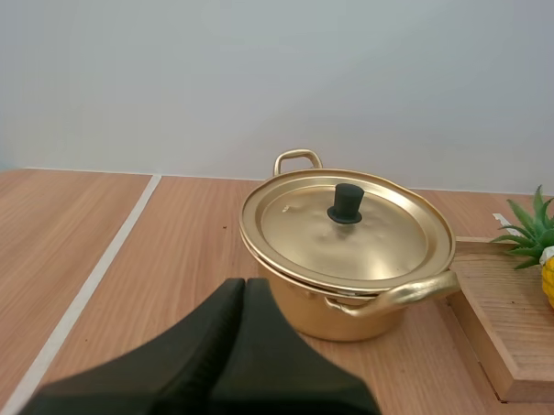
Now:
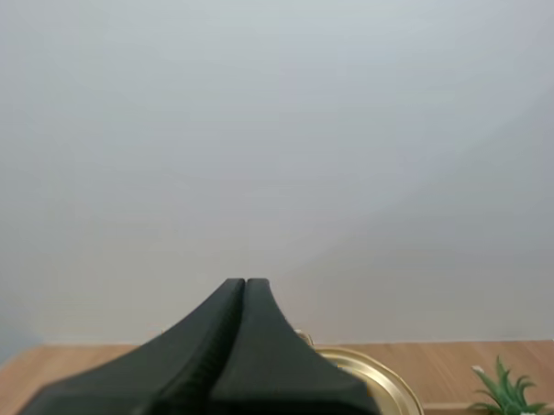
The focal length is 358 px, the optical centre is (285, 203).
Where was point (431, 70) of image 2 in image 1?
out of view
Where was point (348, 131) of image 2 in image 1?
out of view
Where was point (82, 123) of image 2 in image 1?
out of view
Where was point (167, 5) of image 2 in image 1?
out of view
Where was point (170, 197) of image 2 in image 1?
out of view
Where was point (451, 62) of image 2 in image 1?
out of view
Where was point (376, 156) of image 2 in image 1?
out of view
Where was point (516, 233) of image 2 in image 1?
out of view
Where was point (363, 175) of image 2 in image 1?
out of view
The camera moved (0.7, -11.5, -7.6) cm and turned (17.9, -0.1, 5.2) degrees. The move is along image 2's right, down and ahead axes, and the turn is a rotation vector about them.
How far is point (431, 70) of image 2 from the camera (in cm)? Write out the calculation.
Match in image 1: out of view, so can't triangulate
Depth by eye ≈ 45.4 cm
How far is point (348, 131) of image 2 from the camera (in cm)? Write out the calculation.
Match in image 1: out of view, so can't triangulate
Depth by eye ≈ 47.0 cm
